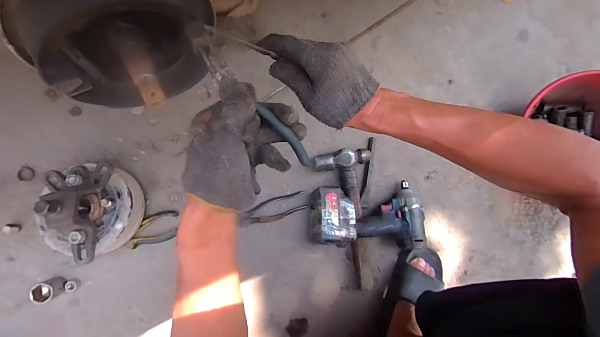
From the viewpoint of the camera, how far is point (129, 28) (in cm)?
25.9

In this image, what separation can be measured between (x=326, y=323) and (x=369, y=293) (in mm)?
118

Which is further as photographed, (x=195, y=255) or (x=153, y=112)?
(x=153, y=112)

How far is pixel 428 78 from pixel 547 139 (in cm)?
46.0

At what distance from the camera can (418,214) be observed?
59.0 cm

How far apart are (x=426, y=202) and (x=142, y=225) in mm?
632

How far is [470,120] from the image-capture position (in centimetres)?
29.4

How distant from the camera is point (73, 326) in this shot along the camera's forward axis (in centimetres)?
55.0

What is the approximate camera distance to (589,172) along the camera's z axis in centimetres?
24.9

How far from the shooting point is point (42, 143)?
1.832 ft

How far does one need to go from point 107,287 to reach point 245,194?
478mm

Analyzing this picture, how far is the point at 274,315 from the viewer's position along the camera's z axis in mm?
596

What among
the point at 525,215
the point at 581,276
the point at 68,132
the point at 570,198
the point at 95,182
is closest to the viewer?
the point at 581,276

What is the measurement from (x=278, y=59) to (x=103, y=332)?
2.093 feet

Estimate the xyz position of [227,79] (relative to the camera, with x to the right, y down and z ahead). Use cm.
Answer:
(-7.3, -9.1, 28.0)

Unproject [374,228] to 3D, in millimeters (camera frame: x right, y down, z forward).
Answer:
(154, 124, 572)

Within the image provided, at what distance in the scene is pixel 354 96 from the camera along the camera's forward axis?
320 millimetres

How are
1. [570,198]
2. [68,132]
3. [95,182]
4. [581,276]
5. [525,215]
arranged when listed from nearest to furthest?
[581,276]
[570,198]
[95,182]
[68,132]
[525,215]

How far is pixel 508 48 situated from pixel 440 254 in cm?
56.2

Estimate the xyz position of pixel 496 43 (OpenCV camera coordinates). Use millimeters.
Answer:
(505, -321, 707)

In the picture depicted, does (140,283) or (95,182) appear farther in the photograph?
(140,283)

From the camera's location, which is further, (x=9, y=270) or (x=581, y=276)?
(x=9, y=270)

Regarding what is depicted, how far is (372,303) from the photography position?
2.064 feet
